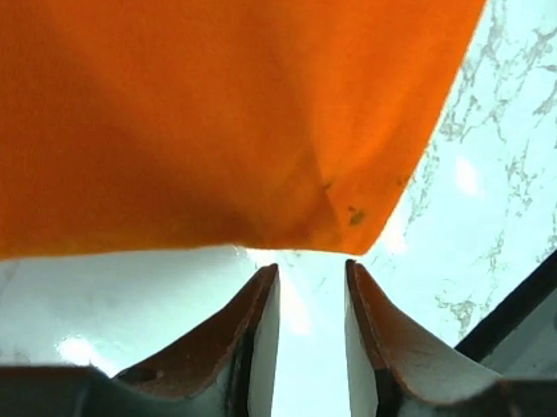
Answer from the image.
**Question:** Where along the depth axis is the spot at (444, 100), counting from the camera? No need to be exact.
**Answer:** 0.17 meters

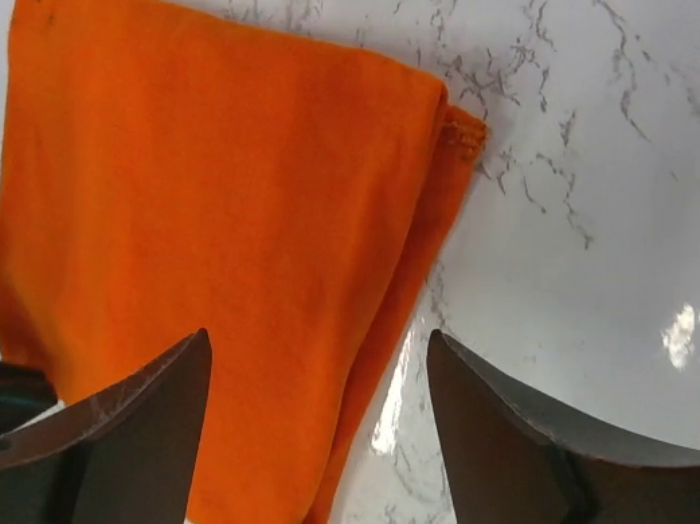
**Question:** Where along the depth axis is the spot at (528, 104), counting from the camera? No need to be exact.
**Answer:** 0.16 meters

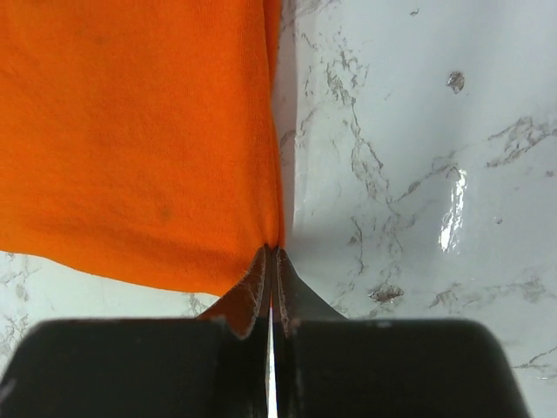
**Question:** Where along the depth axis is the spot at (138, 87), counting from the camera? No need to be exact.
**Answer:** 0.15 meters

